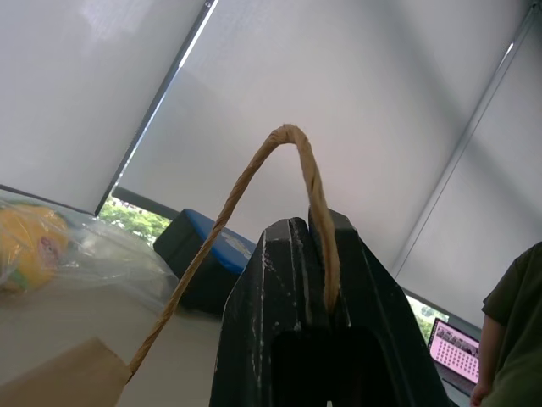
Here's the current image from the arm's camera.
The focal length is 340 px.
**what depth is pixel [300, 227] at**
0.081 m

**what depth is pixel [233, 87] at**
0.832 m

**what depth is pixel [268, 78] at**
0.873 m

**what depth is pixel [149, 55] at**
0.690 m

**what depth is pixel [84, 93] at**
0.640 m

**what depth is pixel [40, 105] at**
0.603 m

